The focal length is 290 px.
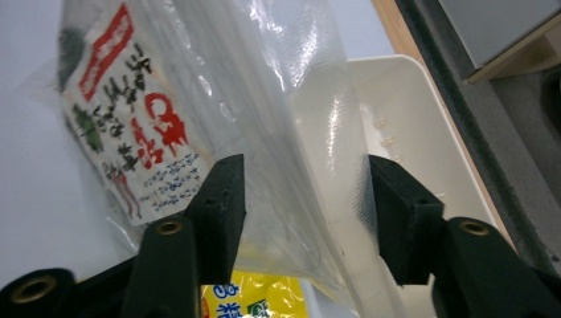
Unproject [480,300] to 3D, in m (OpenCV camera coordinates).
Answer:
(0.034, 0.024, 0.049)

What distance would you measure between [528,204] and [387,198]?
4.887ft

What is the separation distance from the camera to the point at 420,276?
0.076 metres

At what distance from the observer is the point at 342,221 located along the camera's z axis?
0.303 feet

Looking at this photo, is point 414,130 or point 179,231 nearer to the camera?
point 179,231

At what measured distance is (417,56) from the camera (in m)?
0.468

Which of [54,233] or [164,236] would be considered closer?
[164,236]

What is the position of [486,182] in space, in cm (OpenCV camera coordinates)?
(84.8, 9.7, 117.3)

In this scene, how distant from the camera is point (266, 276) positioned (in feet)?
0.880

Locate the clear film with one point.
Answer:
[132, 133]

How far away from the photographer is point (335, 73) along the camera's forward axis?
104 mm

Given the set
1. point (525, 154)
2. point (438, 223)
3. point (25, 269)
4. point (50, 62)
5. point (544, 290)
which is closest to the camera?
point (544, 290)

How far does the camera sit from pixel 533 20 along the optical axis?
1.062 m

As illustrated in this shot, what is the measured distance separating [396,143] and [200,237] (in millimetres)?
318

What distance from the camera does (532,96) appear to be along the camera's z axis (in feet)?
4.643

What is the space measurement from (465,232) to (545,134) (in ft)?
5.785

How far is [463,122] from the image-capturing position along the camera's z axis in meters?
1.257

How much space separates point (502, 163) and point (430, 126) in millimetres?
1224
